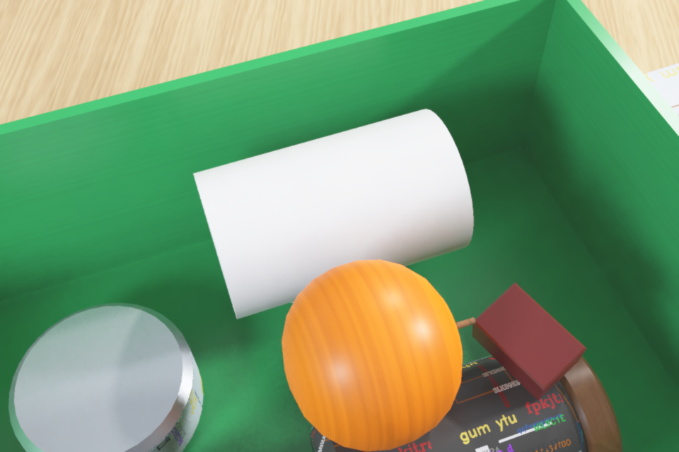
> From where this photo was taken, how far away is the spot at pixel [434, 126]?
344 mm.
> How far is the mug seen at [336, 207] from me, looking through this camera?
326 mm.
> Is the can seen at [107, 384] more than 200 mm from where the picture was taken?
Yes.
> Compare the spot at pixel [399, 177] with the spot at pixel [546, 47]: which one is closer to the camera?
The spot at pixel [399, 177].
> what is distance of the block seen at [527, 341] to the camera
293 mm.
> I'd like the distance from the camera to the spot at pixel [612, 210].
390 mm.
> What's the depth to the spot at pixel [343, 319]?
259 mm.
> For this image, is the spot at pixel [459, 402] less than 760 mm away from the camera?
Yes.
